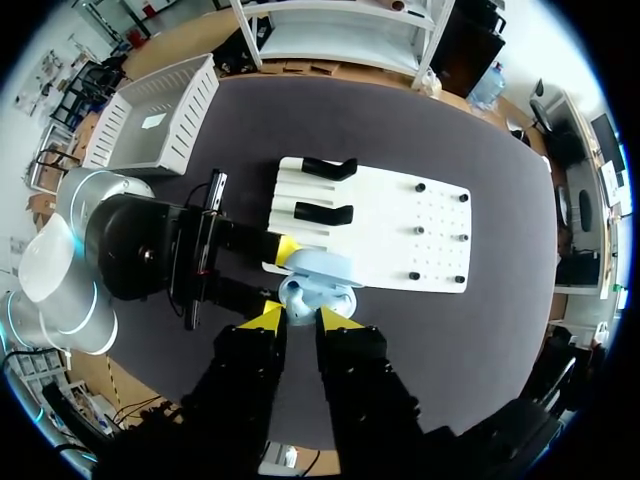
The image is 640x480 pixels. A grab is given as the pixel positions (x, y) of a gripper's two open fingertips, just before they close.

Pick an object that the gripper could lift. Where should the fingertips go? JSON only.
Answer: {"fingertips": [[291, 215], [354, 216]]}

